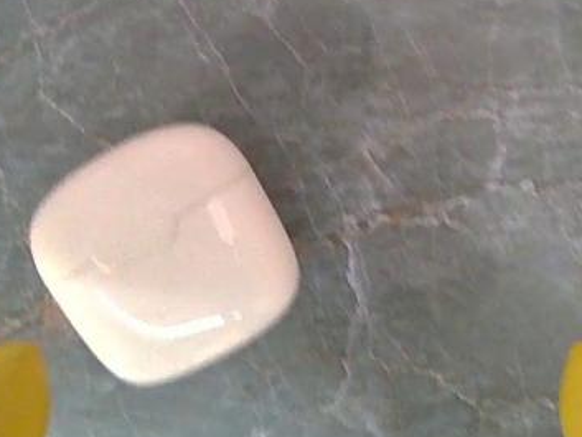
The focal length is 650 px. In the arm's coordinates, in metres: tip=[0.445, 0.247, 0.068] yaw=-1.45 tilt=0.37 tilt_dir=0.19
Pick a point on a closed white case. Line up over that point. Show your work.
Closed white case: at (165, 251)
Going straight down, the gripper lands at: (310, 275)
Gap right in the picture ≈ -0.027 m
Gap up in the picture ≈ 0.010 m
Picture right, in the arm's axes = (cos(yaw), sin(yaw)) = (cos(-1.45), sin(-1.45)) = (0.121, -0.993)
Picture up, in the arm's axes = (-sin(yaw), cos(yaw)) = (0.993, 0.121)
Move = gap right · picture right + gap up · picture up = -0.027 · (0.121, -0.993) + 0.010 · (0.993, 0.121) = (0.007, 0.028) m
New position = tip + move = (0.445, 0.247) + (0.007, 0.028) = (0.452, 0.275) m
Distance to move = √(0.007² + 0.028²) = 0.029 m
Lined up before moving (within 0.02 m)? 0.029 ≥ 0.02, so no
